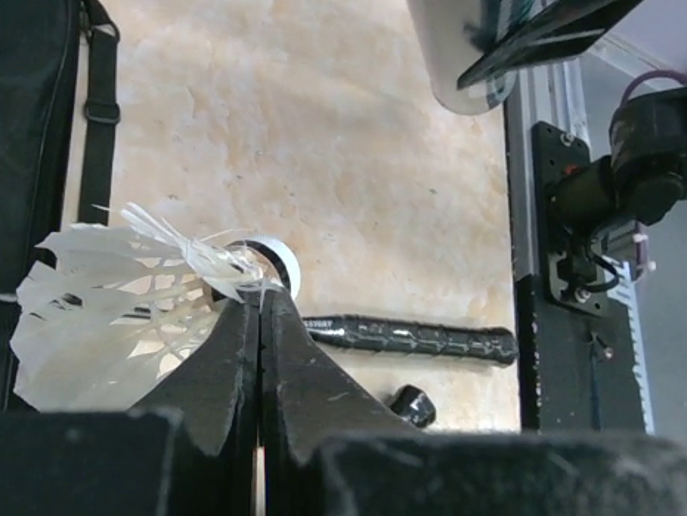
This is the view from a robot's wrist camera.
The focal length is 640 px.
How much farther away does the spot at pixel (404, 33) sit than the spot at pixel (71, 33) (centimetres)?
~22.1 cm
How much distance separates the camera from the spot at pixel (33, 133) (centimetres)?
~37.6 cm
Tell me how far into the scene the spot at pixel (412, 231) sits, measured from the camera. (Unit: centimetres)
~53.3 cm
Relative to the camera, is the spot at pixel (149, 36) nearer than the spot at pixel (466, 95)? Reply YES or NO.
NO
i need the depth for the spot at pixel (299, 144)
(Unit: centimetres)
~50.4 cm
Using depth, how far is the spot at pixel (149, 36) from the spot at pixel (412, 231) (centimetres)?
~25.9 cm
